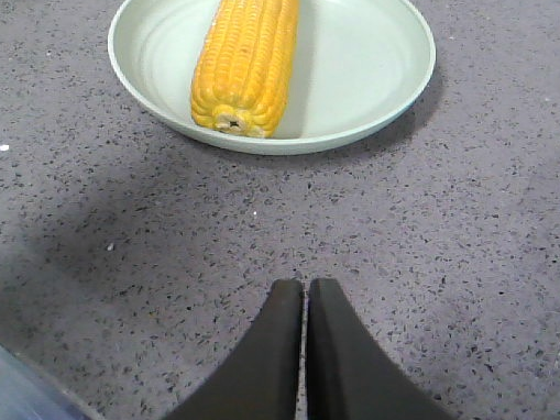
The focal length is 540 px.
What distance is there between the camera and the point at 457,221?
28.2cm

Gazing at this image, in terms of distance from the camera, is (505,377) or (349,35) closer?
(505,377)

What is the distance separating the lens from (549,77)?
0.369 meters

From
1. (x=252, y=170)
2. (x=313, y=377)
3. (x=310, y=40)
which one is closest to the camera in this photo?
(x=313, y=377)

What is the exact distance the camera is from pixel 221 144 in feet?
0.934

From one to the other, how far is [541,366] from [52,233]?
9.05 inches

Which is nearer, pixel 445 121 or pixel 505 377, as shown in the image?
pixel 505 377

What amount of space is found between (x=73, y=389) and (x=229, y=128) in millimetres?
139

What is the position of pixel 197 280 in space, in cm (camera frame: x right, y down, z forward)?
(-3.7, 3.2, 25.4)

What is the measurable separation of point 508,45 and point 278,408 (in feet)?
1.279

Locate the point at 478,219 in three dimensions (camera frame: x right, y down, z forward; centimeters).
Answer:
(10.4, 0.5, 28.3)

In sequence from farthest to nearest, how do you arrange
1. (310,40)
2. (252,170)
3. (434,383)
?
(310,40) > (252,170) > (434,383)

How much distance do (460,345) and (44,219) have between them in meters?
0.203

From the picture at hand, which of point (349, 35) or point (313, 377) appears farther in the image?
point (349, 35)

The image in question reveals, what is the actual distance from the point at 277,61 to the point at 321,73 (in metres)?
0.057

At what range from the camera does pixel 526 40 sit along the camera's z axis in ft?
1.305

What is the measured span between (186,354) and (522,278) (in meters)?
0.160

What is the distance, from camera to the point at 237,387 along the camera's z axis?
0.078 m

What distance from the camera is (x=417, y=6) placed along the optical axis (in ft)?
1.382

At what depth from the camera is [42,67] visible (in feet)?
1.141

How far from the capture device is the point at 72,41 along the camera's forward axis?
36.8 centimetres

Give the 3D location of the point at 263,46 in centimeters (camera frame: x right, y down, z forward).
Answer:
(-0.9, -9.1, 30.1)

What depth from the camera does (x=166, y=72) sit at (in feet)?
1.105
